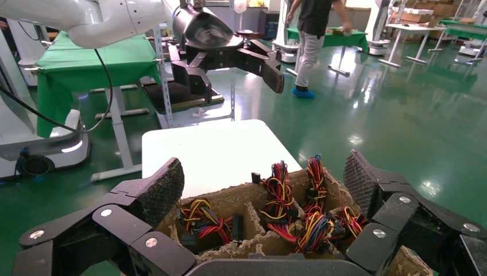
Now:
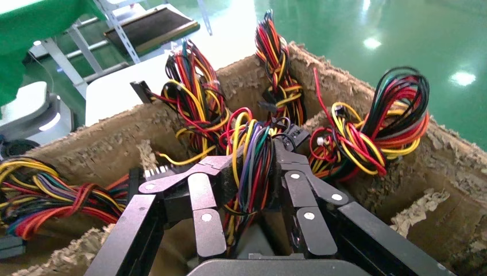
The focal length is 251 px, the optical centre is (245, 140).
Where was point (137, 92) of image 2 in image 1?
[252, 177]
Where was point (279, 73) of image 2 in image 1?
[318, 183]
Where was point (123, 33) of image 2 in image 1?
[167, 95]
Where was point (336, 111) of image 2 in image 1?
[346, 210]
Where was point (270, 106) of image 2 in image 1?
[311, 198]
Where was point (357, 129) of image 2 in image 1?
[354, 219]
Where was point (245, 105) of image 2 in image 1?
[295, 193]
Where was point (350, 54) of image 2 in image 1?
[336, 151]
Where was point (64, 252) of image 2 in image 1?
[225, 247]
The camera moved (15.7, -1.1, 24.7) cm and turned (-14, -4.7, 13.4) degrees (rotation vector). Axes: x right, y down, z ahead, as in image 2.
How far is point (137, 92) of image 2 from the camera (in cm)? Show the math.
In image 1: (252, 177)
Lens distortion: small
Without the rotation = (252, 177) rotated by (14, 4.7, -13.4) degrees = (274, 111)
Shift in x = 274 - 137 = 137 px
Pixels from centre = 274 - 245 = 29 px
Depth = (focal length * move right - pixels from centre * move ahead) / shift = (251 * 15.7 - 29 * 24.7) / 137 = (3940.7 - 716.3) / 137 = 3224.4 / 137 = 23.5 cm
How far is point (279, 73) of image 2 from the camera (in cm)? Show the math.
In image 1: (318, 183)
Lens distortion: small
Without the rotation = (318, 183) rotated by (14, 4.7, -13.4) degrees = (342, 101)
Shift in x = 342 - 279 = 63 px
Pixels from centre = 342 - 245 = 97 px
Depth = (focal length * move right - pixels from centre * move ahead) / shift = (251 * 15.7 - 97 * 24.7) / 63 = (3940.7 - 2395.9) / 63 = 1544.8 / 63 = 24.5 cm
